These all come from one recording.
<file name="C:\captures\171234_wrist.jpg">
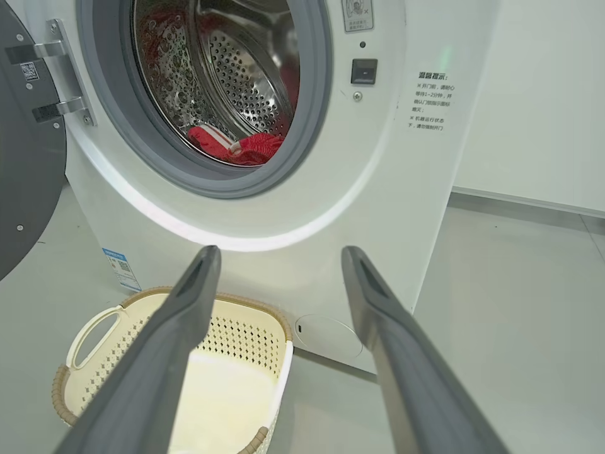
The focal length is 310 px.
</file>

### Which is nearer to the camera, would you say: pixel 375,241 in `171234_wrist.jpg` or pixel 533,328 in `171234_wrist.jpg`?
Pixel 375,241 in `171234_wrist.jpg`

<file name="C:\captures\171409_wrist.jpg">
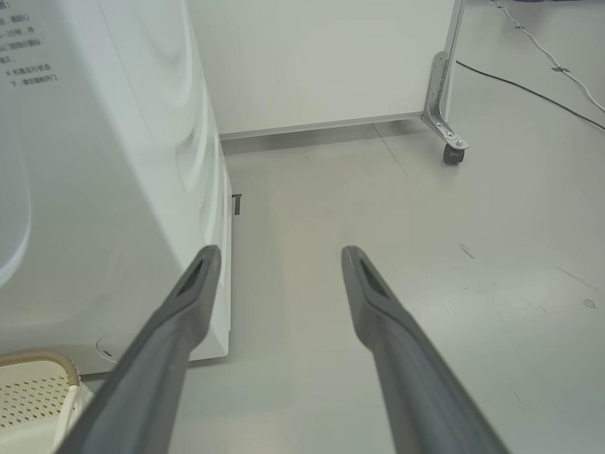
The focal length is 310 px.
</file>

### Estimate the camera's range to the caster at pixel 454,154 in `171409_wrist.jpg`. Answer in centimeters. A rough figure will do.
~78 centimetres

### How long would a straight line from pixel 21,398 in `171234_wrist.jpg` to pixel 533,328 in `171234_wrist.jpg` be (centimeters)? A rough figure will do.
~89 centimetres

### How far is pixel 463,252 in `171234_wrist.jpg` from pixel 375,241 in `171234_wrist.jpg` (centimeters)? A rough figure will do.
~52 centimetres

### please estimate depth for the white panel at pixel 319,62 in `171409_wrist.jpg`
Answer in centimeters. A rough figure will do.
~72 centimetres

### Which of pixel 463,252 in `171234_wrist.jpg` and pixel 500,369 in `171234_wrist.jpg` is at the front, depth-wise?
Pixel 500,369 in `171234_wrist.jpg`

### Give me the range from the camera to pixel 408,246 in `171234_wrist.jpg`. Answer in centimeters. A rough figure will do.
~33 centimetres

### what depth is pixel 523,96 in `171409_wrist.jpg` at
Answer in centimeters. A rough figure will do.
~108 centimetres

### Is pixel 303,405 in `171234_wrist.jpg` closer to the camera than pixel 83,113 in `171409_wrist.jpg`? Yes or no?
No

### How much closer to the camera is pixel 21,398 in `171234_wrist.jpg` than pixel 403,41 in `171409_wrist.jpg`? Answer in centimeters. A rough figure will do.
28 centimetres

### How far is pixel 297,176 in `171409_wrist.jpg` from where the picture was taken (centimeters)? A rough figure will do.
~78 centimetres

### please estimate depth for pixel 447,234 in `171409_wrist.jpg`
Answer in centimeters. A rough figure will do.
~63 centimetres

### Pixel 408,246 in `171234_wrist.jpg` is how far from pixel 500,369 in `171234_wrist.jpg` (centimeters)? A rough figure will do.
~36 centimetres

